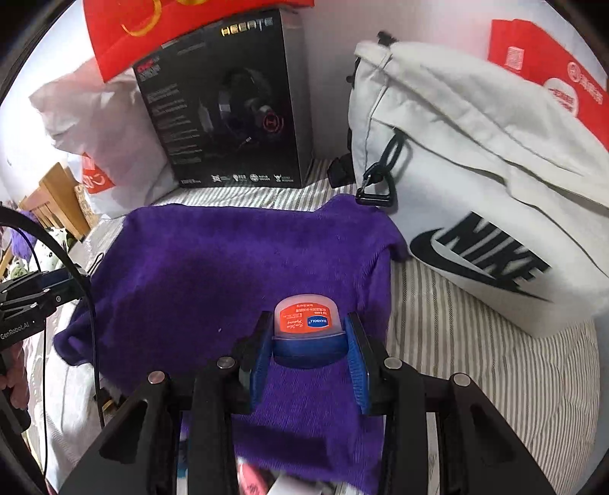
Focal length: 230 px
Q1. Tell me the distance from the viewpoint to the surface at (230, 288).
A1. 21.2 centimetres

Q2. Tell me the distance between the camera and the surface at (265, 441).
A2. 12.8 centimetres

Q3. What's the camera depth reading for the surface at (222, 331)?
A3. 18.6 centimetres

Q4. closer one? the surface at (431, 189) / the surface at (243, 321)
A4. the surface at (431, 189)

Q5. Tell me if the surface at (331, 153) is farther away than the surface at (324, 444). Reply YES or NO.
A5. YES

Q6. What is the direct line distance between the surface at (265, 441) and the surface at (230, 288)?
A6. 14.0 centimetres

